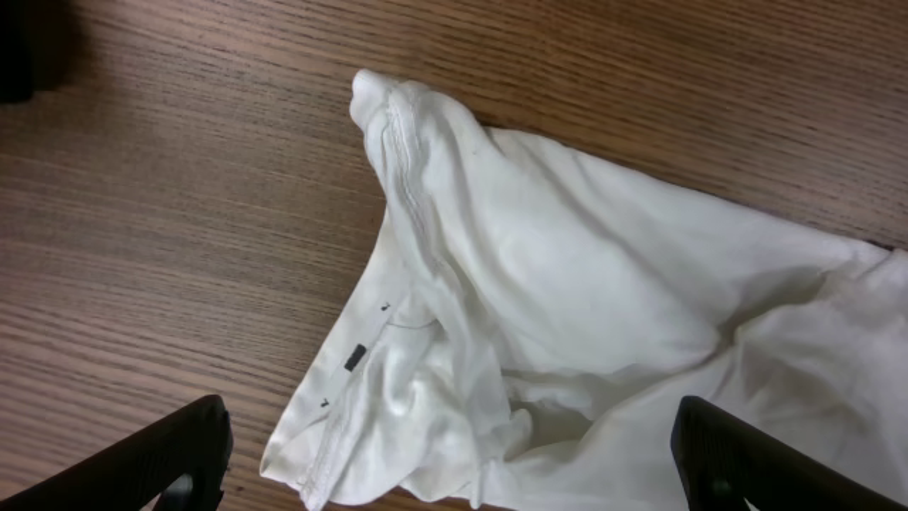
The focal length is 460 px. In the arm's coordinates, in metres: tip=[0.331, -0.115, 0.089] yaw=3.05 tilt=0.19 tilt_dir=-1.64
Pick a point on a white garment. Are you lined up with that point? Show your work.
White garment: pixel (578, 293)
Where the gripper would land: (453, 291)
Gap right in the picture: about 0.047 m
Gap up in the picture: about -0.002 m
Picture right, in the arm's axes = (cos(yaw), sin(yaw)) = (cos(3.05), sin(3.05)) = (-0.996, 0.091)
Picture up, in the arm's axes = (-sin(yaw), cos(yaw)) = (-0.091, -0.996)
Move = gap right * picture right + gap up * picture up = 0.047 * (-0.996, 0.091) + (-0.002) * (-0.091, -0.996) = (-0.047, 0.006) m
Goal = tip + move = (0.331, -0.115) + (-0.047, 0.006) = (0.284, -0.109) m
Distance to move = sqrt((-0.047)^2 + 0.006^2) = 0.047 m
Lined up (within 0.02 m)? 0.047 >= 0.02, so no
